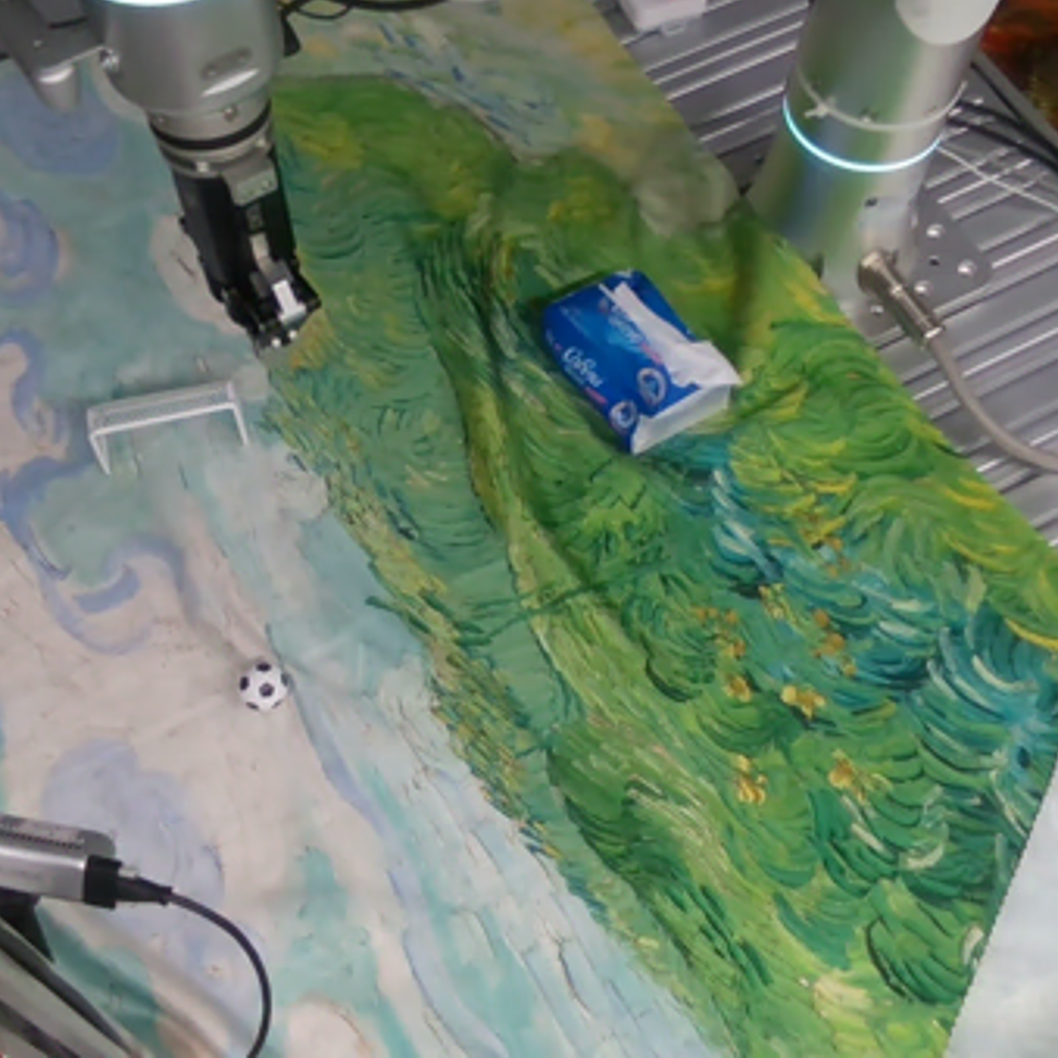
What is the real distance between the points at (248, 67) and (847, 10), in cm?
45.4
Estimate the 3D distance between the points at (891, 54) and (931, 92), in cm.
5.3
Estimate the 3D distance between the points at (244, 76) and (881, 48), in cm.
46.8
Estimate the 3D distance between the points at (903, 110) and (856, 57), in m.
0.057
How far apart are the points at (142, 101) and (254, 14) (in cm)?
7.7
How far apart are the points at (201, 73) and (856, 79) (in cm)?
50.0
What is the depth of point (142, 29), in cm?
72.0
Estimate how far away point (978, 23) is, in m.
0.980
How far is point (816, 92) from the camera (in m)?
1.055
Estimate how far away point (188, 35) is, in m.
0.718
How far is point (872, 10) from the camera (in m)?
0.969
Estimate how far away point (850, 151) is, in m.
1.074
